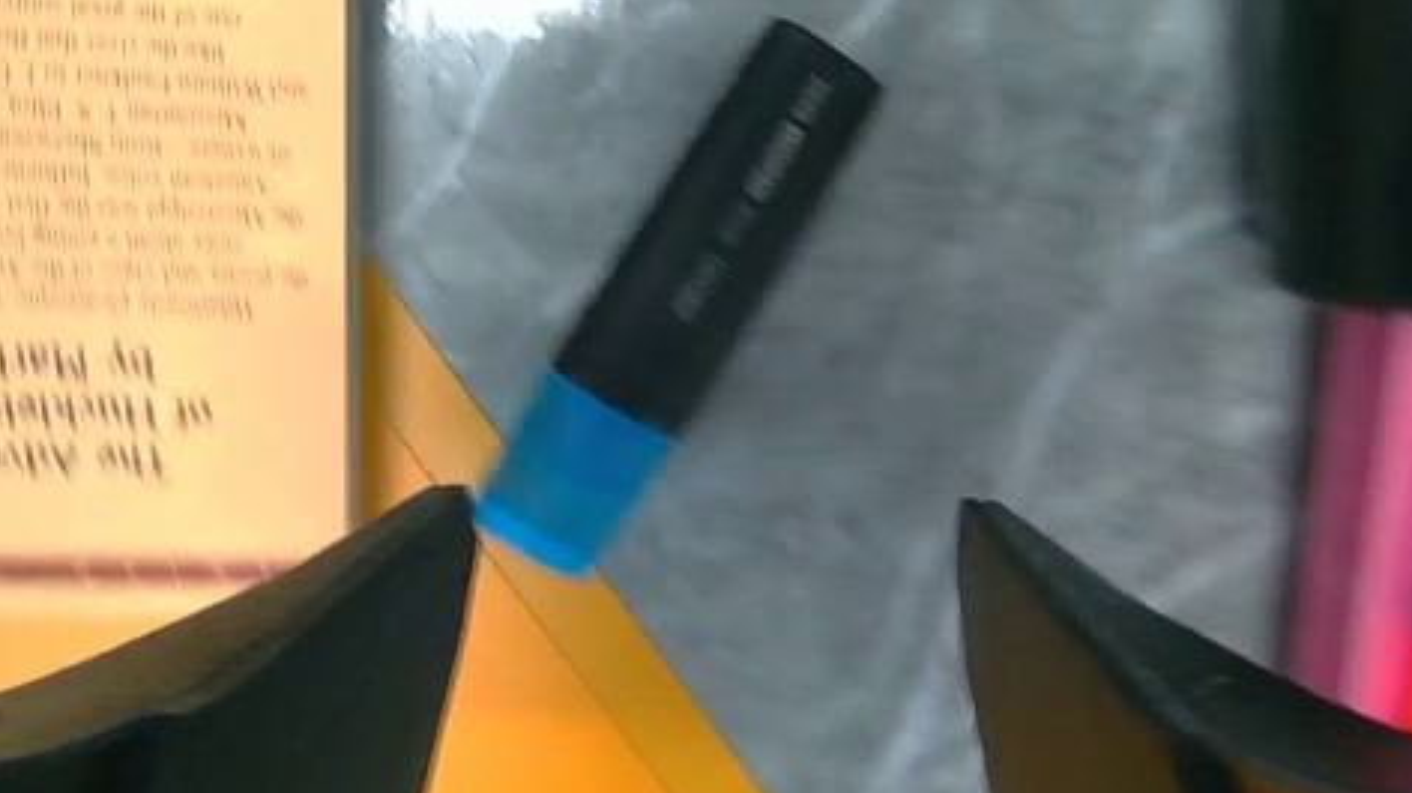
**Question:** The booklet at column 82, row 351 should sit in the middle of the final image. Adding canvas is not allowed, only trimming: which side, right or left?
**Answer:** right

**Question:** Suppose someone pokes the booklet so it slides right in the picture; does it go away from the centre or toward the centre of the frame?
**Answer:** toward the centre

